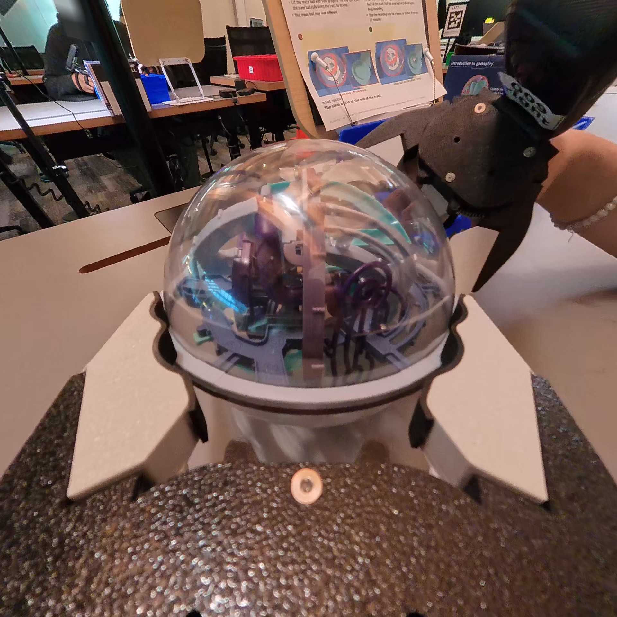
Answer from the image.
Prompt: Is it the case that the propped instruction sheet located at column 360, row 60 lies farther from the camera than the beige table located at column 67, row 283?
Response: yes

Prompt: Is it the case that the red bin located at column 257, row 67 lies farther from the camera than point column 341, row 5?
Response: yes

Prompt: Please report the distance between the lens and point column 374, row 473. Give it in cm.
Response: roughly 5.2 cm

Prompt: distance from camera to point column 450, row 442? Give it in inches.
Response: roughly 2.4 in

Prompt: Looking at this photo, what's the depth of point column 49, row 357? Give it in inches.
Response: roughly 9.0 in

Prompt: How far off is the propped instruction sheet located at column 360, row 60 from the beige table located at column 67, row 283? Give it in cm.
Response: roughly 50.1 cm

